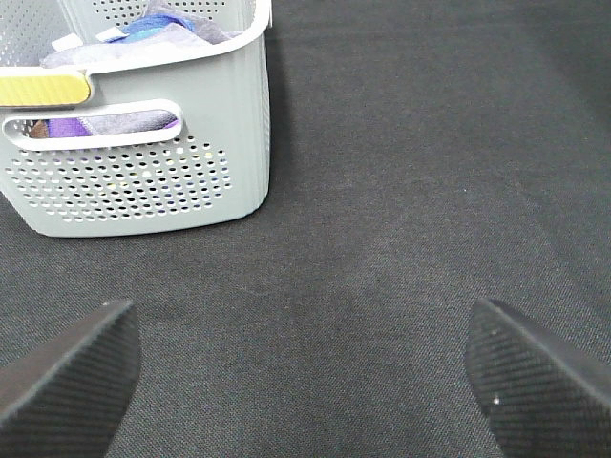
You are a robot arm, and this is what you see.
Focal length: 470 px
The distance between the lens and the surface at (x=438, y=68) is 587 mm.
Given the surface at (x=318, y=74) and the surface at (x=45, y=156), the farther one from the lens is the surface at (x=318, y=74).
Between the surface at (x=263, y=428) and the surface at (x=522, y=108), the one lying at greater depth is the surface at (x=522, y=108).
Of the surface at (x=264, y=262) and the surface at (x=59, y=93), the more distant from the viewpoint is the surface at (x=264, y=262).
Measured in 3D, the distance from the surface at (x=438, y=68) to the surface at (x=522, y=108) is 113 mm.
